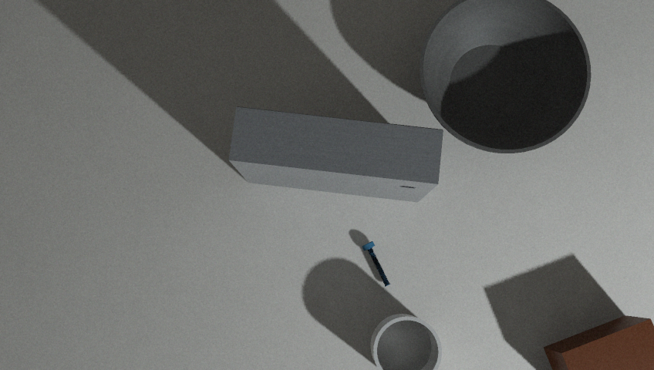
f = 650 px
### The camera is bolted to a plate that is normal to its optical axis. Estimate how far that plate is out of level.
around 8 degrees

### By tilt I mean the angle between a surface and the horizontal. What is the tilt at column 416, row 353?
around 0 degrees

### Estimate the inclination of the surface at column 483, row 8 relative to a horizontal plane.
around 61 degrees

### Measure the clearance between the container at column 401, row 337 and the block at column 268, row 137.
around 7cm

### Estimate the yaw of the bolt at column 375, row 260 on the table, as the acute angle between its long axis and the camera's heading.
around 23 degrees

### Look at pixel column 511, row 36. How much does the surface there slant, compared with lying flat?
around 46 degrees

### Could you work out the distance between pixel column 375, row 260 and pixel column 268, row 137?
around 11cm

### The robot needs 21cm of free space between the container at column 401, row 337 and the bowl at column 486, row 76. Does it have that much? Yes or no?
no

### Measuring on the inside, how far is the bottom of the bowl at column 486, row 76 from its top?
around 3cm

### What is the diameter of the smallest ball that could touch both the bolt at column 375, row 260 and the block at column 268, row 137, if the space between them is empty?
around 3cm

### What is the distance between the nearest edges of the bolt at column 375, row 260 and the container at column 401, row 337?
around 2cm

